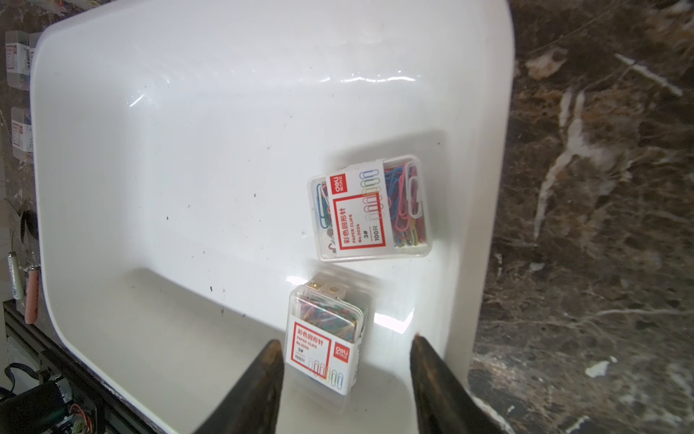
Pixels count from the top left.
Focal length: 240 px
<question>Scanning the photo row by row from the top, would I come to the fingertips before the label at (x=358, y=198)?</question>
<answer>No.</answer>
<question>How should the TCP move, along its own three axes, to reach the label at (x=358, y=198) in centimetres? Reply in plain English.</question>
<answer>Roughly 0.6 centimetres to the right, 3.5 centimetres up and 6.5 centimetres forward.</answer>
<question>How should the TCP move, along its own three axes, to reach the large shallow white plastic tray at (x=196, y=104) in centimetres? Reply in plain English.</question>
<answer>Roughly 13.5 centimetres to the left, 7.4 centimetres up and 16.9 centimetres forward.</answer>
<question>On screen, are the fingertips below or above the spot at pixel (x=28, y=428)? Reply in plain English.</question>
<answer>The fingertips appear above the spot at pixel (x=28, y=428) in the picture.</answer>
